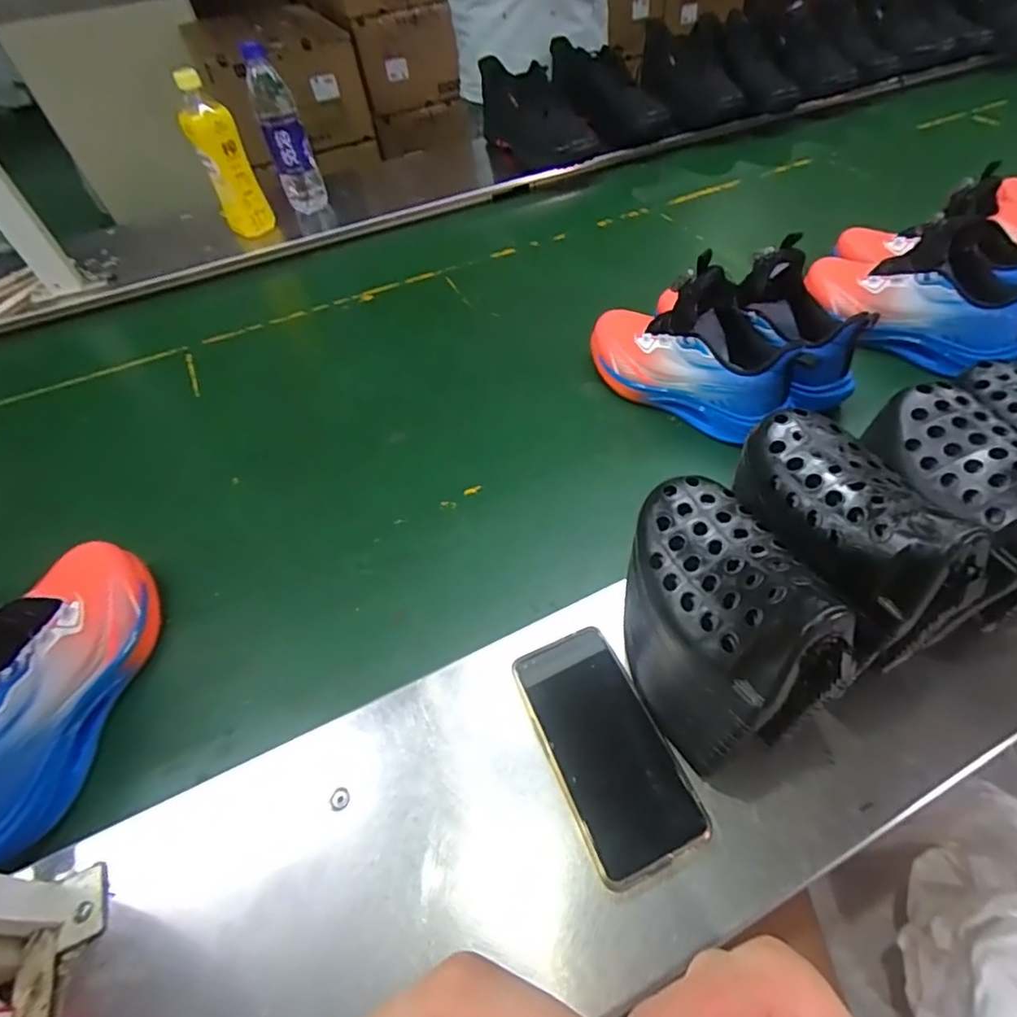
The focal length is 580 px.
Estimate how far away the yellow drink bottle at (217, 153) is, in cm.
94.8
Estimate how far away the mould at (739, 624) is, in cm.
35.5
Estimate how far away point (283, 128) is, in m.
0.958
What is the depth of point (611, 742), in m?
0.391
